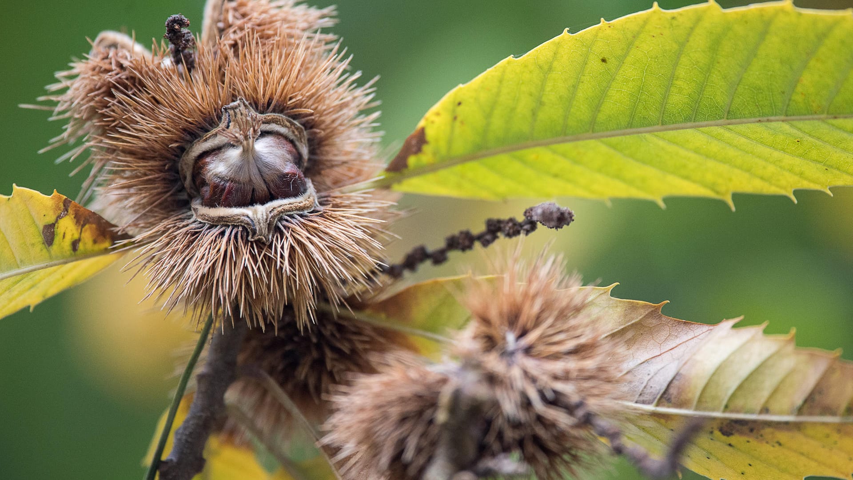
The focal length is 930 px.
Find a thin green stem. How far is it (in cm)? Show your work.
Location: (177, 398)
Edges: (147, 478), (212, 316)
Size in the image = sqrt((212 - 147)^2 + (478 - 316)^2) = 175 px
Real size ≈ 3.9 cm
Distance from the camera = focal length * real size / size in the image = 930 * 3.9 / 175 = 20.7 cm
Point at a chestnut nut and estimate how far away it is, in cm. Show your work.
Location: (247, 160)
Edges: (181, 177), (307, 146)
Size in the image = sqrt((307 - 181)^2 + (177 - 146)^2) = 130 px
Real size ≈ 2.7 cm
Distance from the camera = focal length * real size / size in the image = 930 * 2.7 / 130 = 19.3 cm
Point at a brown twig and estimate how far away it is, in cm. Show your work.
Location: (485, 236)
Edges: (381, 270), (571, 210)
Size in the image = sqrt((571 - 381)^2 + (270 - 210)^2) = 199 px
Real size ≈ 4.3 cm
Distance from the camera = focal length * real size / size in the image = 930 * 4.3 / 199 = 20.1 cm
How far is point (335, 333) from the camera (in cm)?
21.0
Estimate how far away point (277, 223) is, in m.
0.190
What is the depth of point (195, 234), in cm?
19.0
